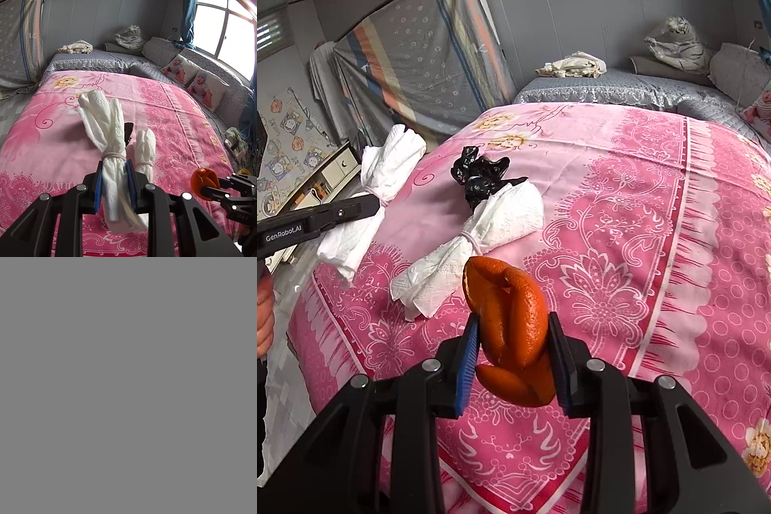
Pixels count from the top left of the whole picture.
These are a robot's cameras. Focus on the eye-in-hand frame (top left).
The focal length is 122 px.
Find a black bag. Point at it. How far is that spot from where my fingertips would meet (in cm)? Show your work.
Where the fingertips would meet: at (114, 166), depth ≈ 13.1 cm
Black bag: at (129, 131), depth ≈ 27.9 cm
Ahead = object depth - fingertip depth = 27.9 - 13.1 = 14.8 cm
Right of the fingertips ≈ 3.3 cm
Down from the fingertips ≈ -4.1 cm
Total distance = √(ahead² + right² + down²) = √(14.8² + 3.3² + (-4.1)²) = 15.7 cm
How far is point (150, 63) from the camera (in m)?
1.489
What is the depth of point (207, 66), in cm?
94.7
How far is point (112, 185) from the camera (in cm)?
9.6
